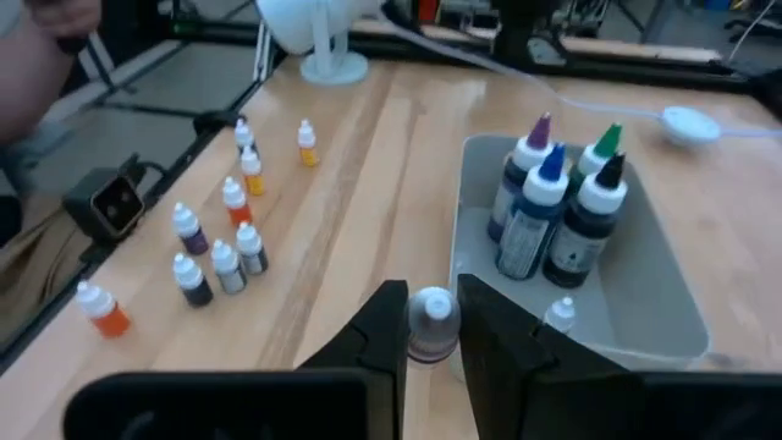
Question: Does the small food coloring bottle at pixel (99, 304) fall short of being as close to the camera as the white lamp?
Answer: no

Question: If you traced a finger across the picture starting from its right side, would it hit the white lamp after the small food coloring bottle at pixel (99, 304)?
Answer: no

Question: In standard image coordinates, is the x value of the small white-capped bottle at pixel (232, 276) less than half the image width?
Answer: yes

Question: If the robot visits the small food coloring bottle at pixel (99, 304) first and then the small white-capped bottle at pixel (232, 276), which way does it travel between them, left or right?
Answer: right

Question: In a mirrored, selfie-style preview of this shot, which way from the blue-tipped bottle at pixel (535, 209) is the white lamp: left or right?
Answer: right

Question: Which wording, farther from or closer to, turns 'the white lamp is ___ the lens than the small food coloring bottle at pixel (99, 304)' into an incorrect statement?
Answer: closer to

